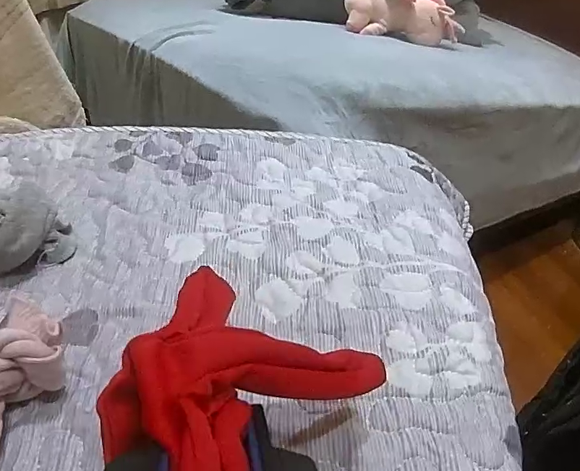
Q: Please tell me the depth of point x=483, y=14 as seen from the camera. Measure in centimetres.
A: Roughly 206.2 cm
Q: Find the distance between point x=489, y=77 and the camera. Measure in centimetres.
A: Roughly 85.7 cm
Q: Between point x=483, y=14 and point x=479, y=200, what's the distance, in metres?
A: Roughly 1.789 m
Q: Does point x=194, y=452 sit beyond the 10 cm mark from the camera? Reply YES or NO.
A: NO
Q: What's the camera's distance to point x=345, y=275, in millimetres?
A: Roughly 227 mm
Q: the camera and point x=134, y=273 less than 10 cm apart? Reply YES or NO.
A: NO
